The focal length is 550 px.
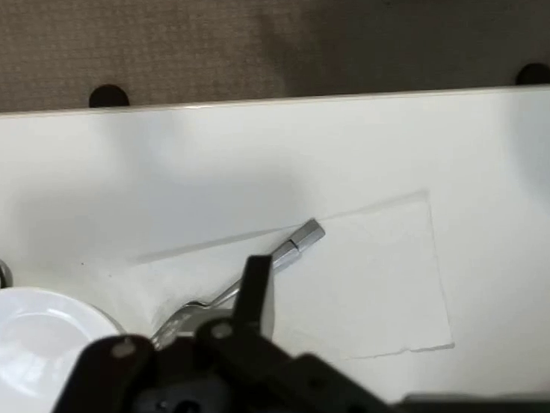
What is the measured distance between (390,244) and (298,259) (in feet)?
0.286

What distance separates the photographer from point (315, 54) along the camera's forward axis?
1226mm

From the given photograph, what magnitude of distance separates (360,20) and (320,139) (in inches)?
32.16

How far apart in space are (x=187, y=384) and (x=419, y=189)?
1.329 feet

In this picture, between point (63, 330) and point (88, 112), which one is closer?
point (88, 112)

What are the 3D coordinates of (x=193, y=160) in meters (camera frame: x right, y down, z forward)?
(-0.071, -0.040, 0.486)

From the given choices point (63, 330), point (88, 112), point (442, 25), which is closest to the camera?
point (88, 112)

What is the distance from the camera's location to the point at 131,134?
0.481 meters

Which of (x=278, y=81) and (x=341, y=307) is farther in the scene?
(x=278, y=81)

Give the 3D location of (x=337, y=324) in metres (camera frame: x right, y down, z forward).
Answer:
(0.062, 0.116, 0.535)

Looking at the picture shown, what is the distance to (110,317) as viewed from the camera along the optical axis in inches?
21.25

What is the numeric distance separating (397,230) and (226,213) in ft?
0.515

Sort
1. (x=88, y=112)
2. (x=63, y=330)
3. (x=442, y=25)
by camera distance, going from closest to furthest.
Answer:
(x=88, y=112)
(x=63, y=330)
(x=442, y=25)

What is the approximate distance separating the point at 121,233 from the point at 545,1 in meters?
1.093

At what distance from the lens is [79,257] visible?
0.520 m

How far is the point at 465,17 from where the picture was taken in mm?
1187

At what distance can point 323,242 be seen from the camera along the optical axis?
0.507 m

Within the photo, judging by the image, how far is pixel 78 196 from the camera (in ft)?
1.643

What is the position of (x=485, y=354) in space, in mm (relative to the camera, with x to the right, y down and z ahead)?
(212, 149, 537)

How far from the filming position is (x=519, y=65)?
3.982 ft

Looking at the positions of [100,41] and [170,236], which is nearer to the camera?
[170,236]

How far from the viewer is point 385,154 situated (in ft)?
1.565

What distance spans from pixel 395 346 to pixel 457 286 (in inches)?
3.44
